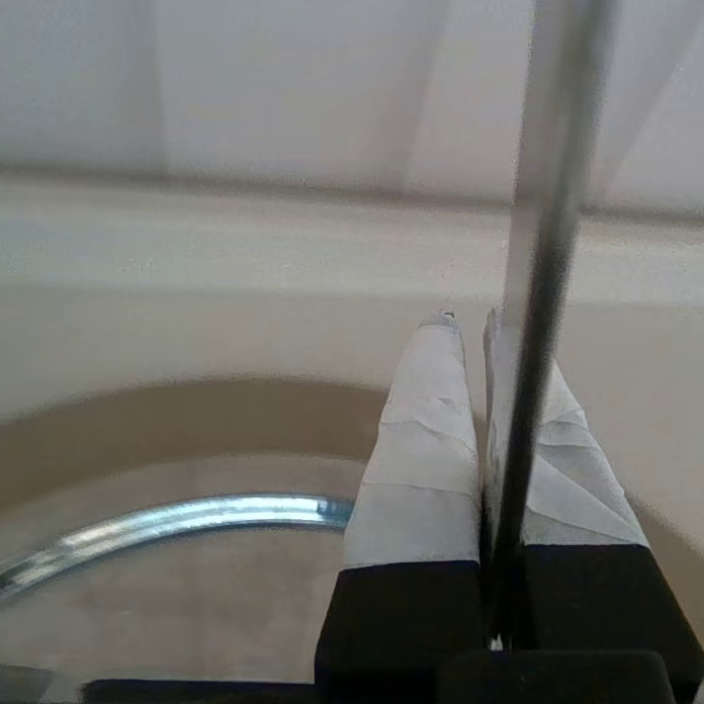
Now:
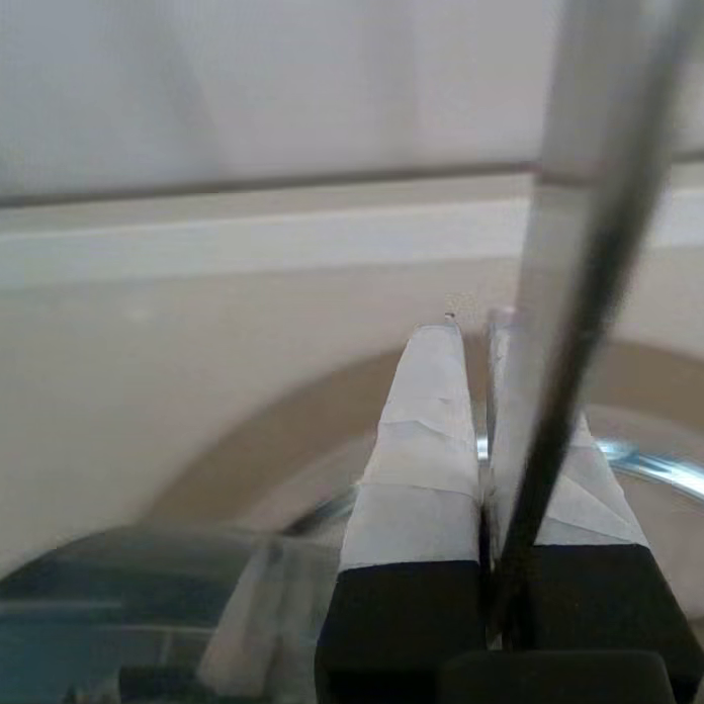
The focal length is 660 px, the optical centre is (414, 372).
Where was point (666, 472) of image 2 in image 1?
hidden
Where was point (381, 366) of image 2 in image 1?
[119, 416]
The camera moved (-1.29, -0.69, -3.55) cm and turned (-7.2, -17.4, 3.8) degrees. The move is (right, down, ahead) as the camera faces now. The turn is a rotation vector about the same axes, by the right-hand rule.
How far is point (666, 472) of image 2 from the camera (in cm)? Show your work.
Match in image 1: hidden, so can't triangulate
Estimated depth ~ 20.8 cm
